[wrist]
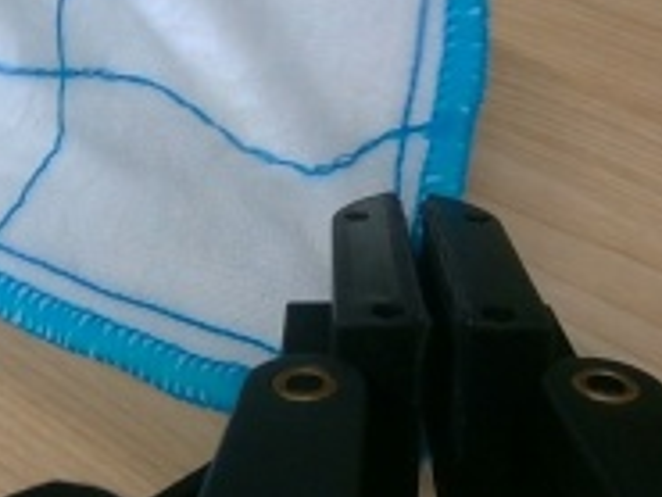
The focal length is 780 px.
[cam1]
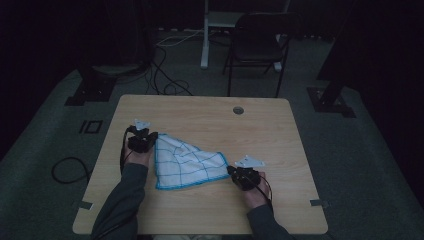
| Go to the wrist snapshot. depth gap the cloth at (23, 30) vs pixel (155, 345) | 2.1 inches. |
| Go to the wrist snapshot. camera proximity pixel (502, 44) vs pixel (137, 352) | Pixel (137, 352). |
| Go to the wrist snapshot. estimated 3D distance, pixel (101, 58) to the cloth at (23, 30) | 1.0 inches. |
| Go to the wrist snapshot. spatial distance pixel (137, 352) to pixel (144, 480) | 0.8 inches. |
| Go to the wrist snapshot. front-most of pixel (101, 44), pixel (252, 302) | Pixel (252, 302). |
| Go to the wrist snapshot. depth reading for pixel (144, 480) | 5.0 inches. |
